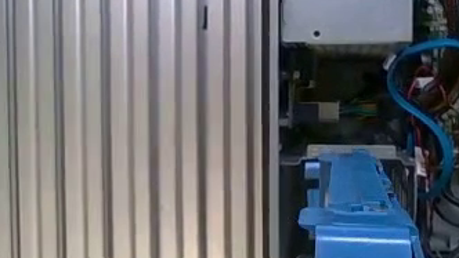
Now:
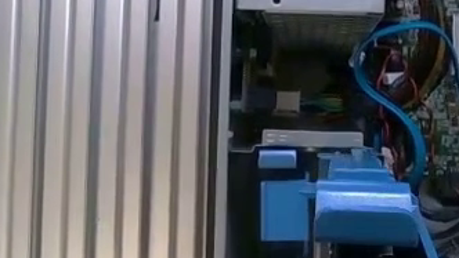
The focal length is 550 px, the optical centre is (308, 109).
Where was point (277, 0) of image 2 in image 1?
[317, 33]
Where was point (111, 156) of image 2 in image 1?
[170, 155]
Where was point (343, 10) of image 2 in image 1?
[375, 40]
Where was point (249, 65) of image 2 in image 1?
[294, 85]
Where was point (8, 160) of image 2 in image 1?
[81, 160]
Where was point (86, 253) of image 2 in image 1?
[152, 240]
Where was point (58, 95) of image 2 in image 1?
[121, 102]
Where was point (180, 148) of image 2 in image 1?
[231, 146]
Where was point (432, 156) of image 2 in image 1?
out of view
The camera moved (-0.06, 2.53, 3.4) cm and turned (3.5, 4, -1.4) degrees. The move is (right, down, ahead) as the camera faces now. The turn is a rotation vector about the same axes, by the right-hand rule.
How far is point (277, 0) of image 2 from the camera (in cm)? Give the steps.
In image 1: (317, 33)
Lens distortion: small
Without the rotation = (317, 33) rotated by (-3.5, -4, 1.4) degrees = (280, 67)
Shift in y = 67 - 0 = 67 px
Pixels from centre = 67 - 109 = -42 px
Depth = (focal length * move down - pixels from centre * move ahead) / shift = (550 * 2.53 - (-42) * 3.4) / 67 = (1391.5 - (-142.8)) / 67 = 1534.3 / 67 = 22.9 cm
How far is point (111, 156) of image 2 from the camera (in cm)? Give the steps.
In image 1: (170, 155)
Lens distortion: small
Without the rotation = (170, 155) rotated by (-3.5, -4, 1.4) degrees = (126, 186)
Shift in y = 186 - 156 = 30 px
Pixels from centre = 186 - 109 = 77 px
Depth = (focal length * move down - pixels from centre * move ahead) / shift = (550 * 2.53 - 77 * 3.4) / 30 = (1391.5 - 261.8) / 30 = 1129.7 / 30 = 37.7 cm
